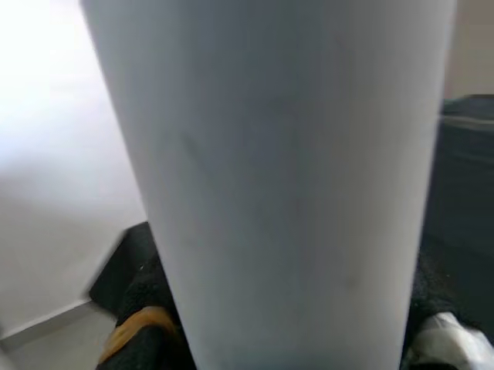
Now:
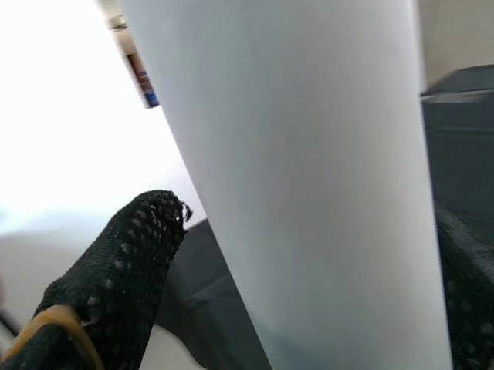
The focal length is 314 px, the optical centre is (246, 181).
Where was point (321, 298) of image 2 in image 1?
out of view
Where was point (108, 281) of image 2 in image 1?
moved
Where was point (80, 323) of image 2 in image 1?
on the gripper
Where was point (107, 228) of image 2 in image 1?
on the gripper
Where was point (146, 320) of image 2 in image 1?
on the gripper
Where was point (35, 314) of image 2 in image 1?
on the gripper
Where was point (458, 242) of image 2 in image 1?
on the gripper
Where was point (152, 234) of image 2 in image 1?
on the gripper
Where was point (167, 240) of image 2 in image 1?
on the gripper
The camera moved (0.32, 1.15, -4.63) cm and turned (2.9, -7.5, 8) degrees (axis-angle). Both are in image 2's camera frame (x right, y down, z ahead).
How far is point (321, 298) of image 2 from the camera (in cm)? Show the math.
Same point in image 1: out of view, so can't triangulate
Estimated depth ≈ 5.6 cm
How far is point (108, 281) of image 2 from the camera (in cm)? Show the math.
Same point in image 1: it moved, so can't triangulate
Estimated depth ≈ 6.0 cm
